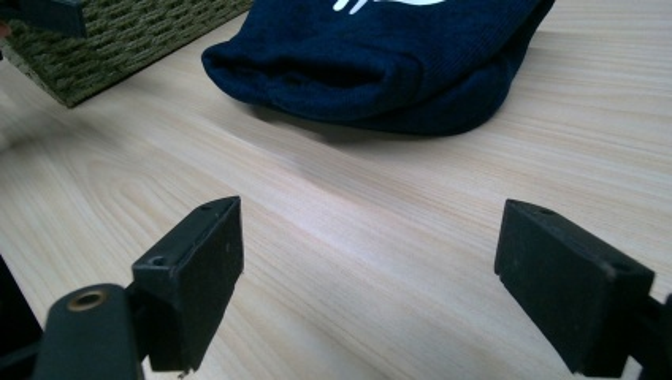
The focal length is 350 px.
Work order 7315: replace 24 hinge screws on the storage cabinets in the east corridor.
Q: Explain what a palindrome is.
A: A palindrome is a word or phrase that reads the same forwards and backwards, such as "level".
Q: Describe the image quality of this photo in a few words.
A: Slightly soft and grainy, but clear enough.
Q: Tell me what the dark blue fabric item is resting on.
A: The dark blue fabric item is resting on a light wood-grain surface.
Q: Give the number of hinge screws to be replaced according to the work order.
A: The work order calls for 24 hinge screws to be replaced.
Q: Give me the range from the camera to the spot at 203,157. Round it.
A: 0.22m.
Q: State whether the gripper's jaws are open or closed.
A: The gripper's jaws are open, with a wide gap between them.
